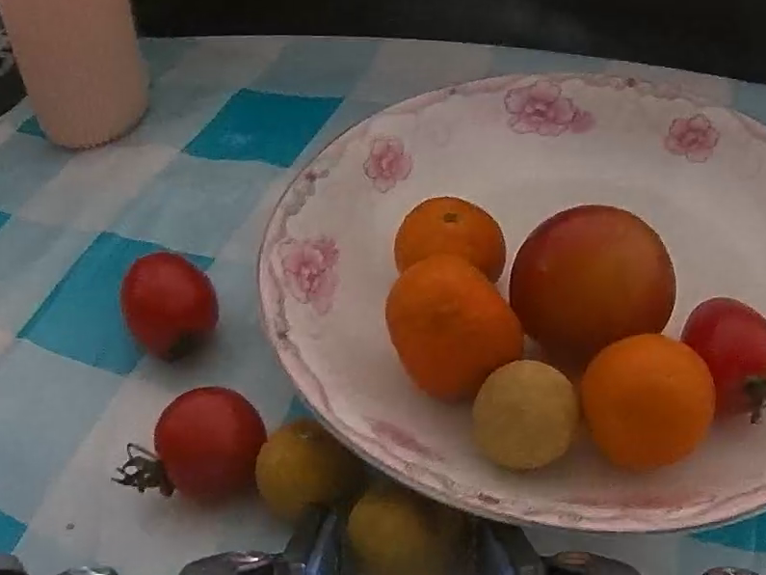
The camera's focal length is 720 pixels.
Suppose the camera were aimed squarely at the red tomato at <735, 342>. Which way, left or right, should it pan to center the yellow fruit at <526, 402>?
Left
If this image were split down the middle into two tiles, which tile would hold the part of the flowered plate at <756, 224>, left or right?
Right
If the yellow fruit at <526, 402> and the red tomato at <735, 342> were both pushed rightward across the camera's view, which of the red tomato at <735, 342> or the yellow fruit at <526, 402> would be in the lead?
The red tomato
